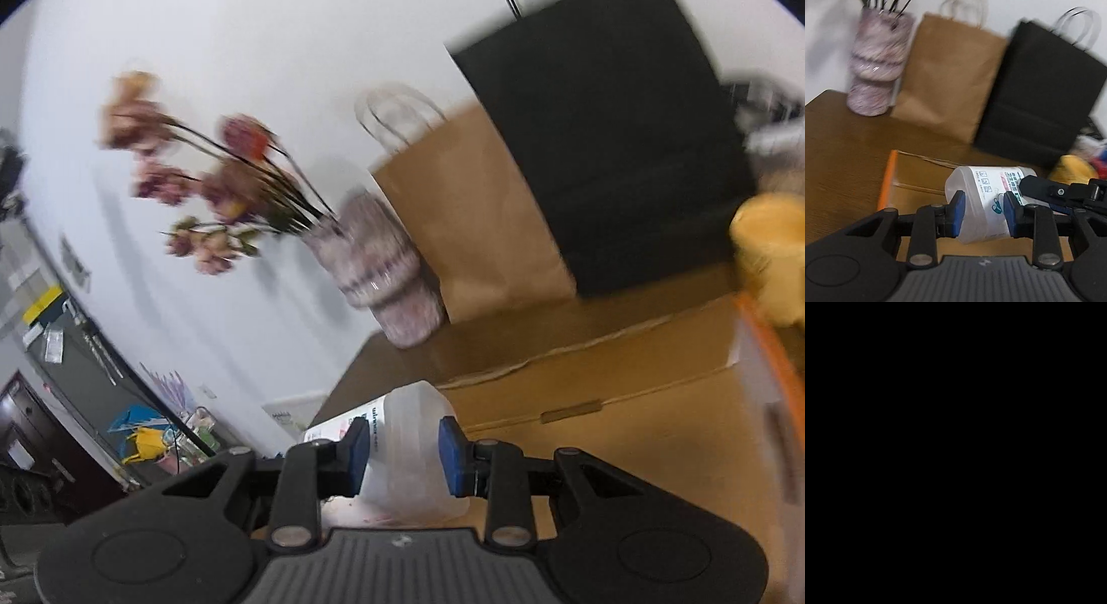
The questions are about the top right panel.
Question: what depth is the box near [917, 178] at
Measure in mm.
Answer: Approximately 327 millimetres.

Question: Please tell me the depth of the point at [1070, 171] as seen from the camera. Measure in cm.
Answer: Approximately 45.0 centimetres.

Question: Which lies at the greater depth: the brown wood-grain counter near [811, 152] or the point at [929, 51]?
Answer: The point at [929, 51].

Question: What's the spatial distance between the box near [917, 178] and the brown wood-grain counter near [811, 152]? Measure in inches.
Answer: Approximately 7.9 inches.

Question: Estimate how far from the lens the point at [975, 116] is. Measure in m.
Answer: Approximately 0.512 metres.

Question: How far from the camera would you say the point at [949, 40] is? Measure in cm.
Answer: Approximately 45.0 centimetres.

